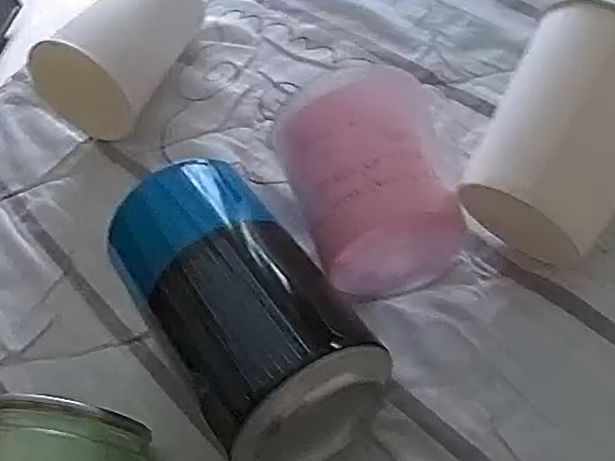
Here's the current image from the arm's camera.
Prompt: Let's figure out how wide the pink cup near 355,139 is.
Response: approximately 2.0 inches

Prompt: How long is the pink cup near 355,139, as best you can tell?
Response: approximately 3.4 inches

Prompt: Estimate depth: the white paper cup near 600,85.
Response: approximately 8.5 inches

